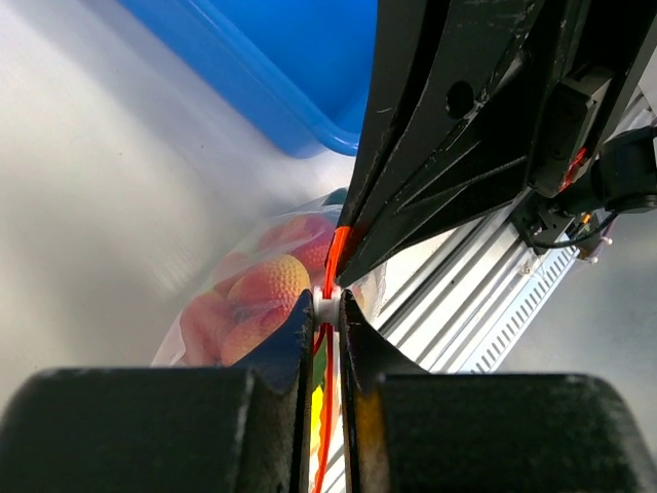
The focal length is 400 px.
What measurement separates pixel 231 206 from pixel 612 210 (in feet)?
1.456

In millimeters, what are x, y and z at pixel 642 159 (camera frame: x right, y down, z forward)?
(331, -96, 424)

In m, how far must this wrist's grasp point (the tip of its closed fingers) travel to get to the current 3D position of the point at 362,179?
0.045

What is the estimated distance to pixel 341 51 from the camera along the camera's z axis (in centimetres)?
44.1

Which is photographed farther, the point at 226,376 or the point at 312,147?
the point at 312,147

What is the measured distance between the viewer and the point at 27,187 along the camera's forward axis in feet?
1.008

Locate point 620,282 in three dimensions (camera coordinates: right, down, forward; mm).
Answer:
(422, 49, 581)

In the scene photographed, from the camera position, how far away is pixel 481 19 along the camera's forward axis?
3.80 inches

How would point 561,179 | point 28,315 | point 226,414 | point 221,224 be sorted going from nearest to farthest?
point 226,414
point 561,179
point 28,315
point 221,224

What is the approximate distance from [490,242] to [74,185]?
43.9 cm

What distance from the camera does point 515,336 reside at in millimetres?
487

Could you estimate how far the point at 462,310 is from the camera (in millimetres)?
461

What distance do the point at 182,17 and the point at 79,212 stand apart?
0.172 metres

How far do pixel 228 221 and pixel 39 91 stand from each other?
0.587 ft

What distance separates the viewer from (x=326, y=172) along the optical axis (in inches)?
16.35

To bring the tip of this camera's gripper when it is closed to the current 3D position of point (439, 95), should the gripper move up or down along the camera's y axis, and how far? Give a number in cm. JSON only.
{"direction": "up", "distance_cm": 6.1}

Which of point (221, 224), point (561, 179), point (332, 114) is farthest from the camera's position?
point (332, 114)

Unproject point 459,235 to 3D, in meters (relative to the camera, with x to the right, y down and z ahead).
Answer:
(0.151, -0.017, 0.475)

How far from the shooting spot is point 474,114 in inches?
4.38

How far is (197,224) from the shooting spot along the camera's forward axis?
357 millimetres

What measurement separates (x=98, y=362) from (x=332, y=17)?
1.353 ft

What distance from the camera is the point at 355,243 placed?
147mm

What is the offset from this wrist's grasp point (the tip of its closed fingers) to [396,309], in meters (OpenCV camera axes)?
(0.071, 0.046, 0.278)

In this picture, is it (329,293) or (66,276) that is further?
(66,276)

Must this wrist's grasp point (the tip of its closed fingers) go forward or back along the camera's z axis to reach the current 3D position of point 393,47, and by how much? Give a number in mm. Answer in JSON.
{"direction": "back", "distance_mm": 36}

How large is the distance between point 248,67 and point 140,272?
0.186 m
